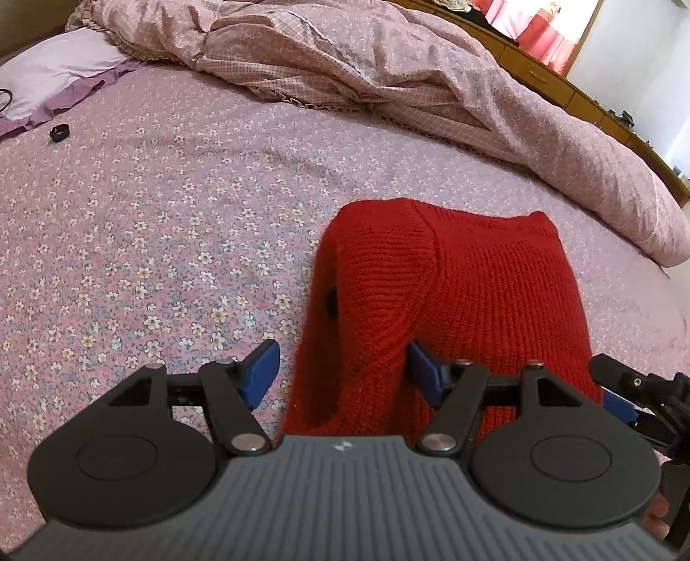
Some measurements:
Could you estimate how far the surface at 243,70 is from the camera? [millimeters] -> 437 millimeters
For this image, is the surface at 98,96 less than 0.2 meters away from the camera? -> no
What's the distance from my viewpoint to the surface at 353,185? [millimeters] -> 351 millimeters
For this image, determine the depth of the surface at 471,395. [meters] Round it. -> 0.08 meters
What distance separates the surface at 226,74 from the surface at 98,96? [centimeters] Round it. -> 23 centimeters
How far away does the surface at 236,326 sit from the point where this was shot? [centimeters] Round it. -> 20 centimeters
